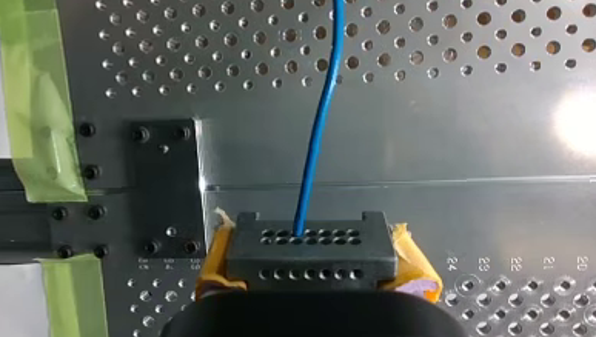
Operator: Please tell me the depth of point 239,183 as seen from the camera.
1: 15.7 cm
2: 138.5 cm
3: 32.4 cm
4: 67.0 cm
Robot: 3
Operator: Please tell me the depth of point 425,120 as seen from the camera.
1: 29.7 cm
2: 14.7 cm
Robot: 1
Operator: Please tell me the depth of point 143,266 as seen from the camera.
1: 34.5 cm
2: 74.1 cm
Robot: 1
